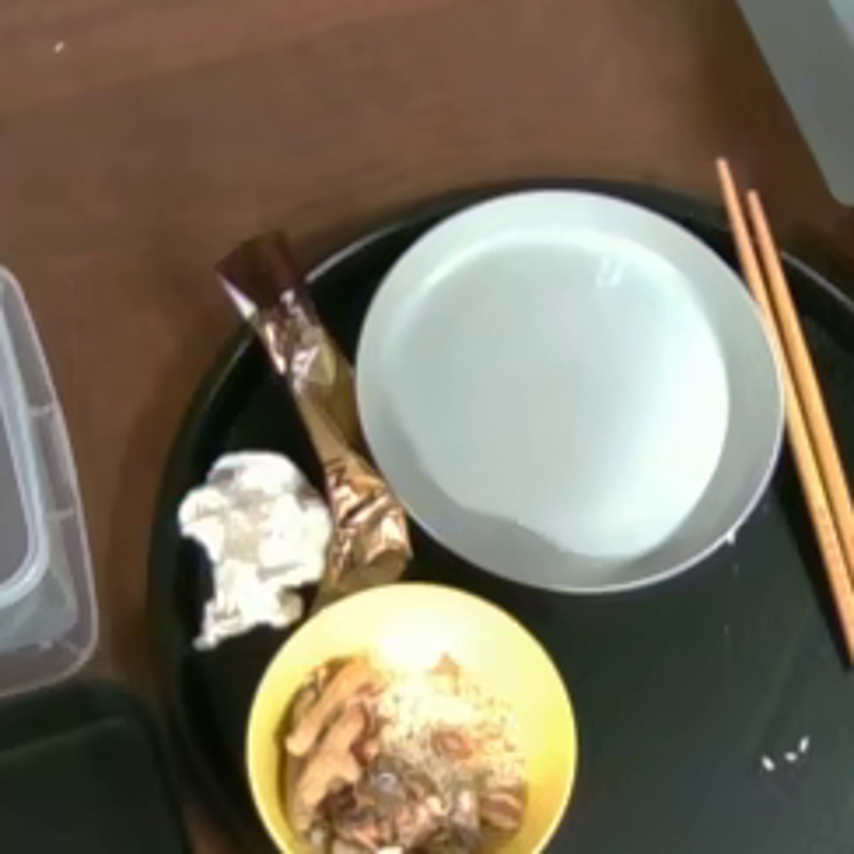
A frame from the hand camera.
The true width of the plate located at (x=568, y=355) is 18.6 centimetres.
Looking through the camera, the plate located at (x=568, y=355) is about 51.5 centimetres away.
